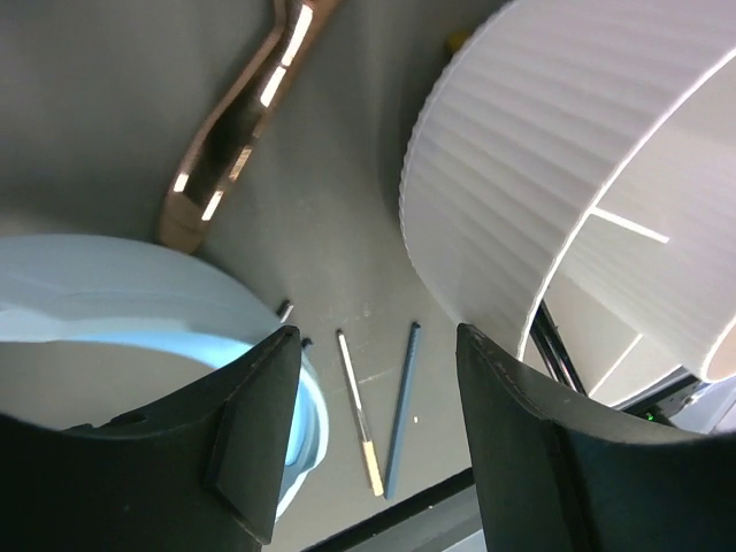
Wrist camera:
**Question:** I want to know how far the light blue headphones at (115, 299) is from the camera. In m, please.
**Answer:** 0.114 m.

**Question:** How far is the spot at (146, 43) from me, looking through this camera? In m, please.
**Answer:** 0.124 m.

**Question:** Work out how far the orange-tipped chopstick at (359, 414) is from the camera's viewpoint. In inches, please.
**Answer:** 10.9 in.

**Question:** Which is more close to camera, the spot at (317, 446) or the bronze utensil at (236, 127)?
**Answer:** The bronze utensil at (236, 127).

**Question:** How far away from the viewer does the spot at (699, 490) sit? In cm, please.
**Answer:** 4.1 cm.

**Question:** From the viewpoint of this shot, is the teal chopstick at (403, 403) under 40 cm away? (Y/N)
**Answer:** Y.

